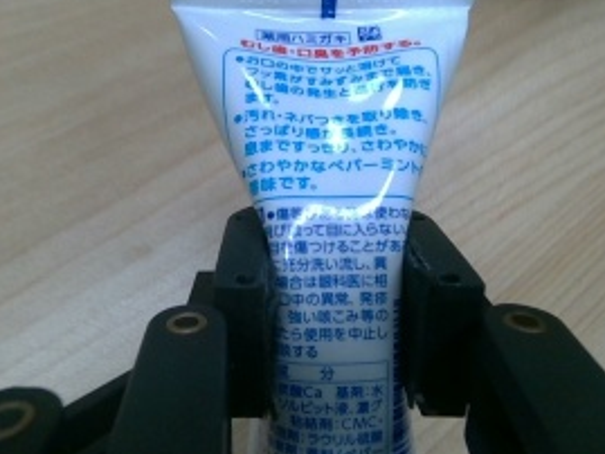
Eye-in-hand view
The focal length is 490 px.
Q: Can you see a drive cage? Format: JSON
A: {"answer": false}
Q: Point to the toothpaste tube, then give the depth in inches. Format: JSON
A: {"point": [327, 174], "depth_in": 3.5}
